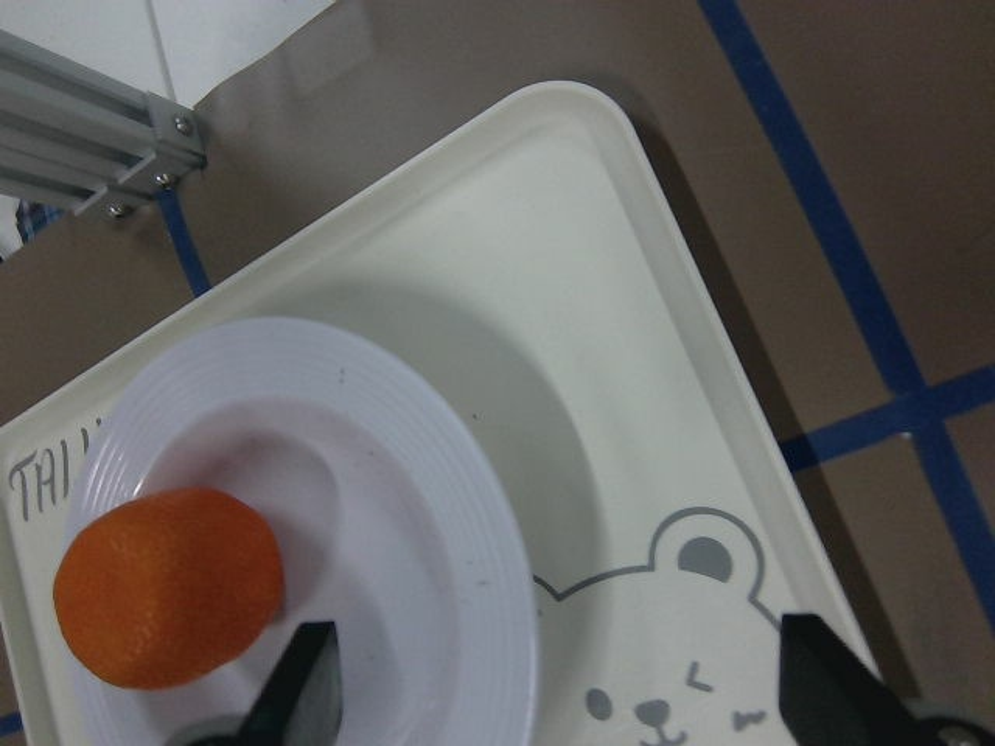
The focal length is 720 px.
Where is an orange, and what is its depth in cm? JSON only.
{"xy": [171, 583], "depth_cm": 24.3}
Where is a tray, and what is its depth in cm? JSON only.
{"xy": [516, 263], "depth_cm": 26.3}
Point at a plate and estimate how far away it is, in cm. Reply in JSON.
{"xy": [291, 415], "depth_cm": 28.0}
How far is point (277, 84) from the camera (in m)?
0.313
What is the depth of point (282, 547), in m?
0.301
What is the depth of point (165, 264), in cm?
33.9
